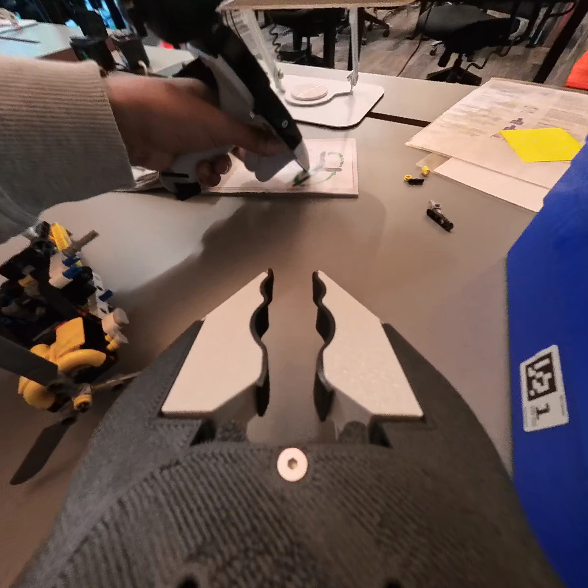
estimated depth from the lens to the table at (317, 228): 25.2 cm
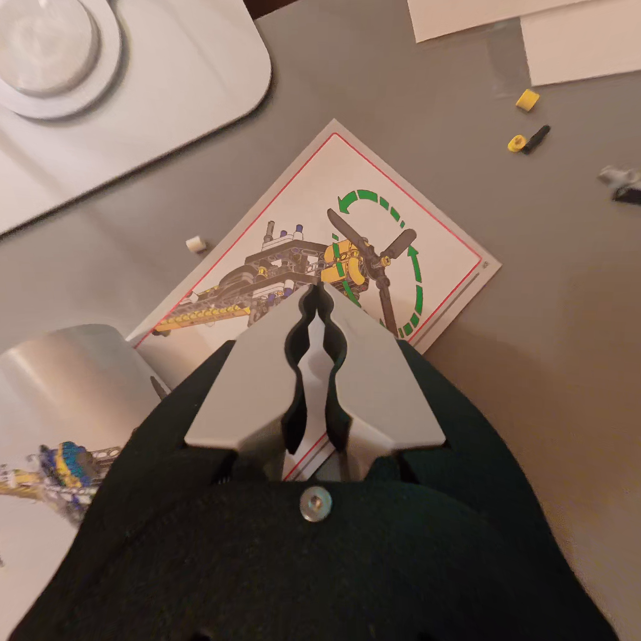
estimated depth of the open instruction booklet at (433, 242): 15.3 cm
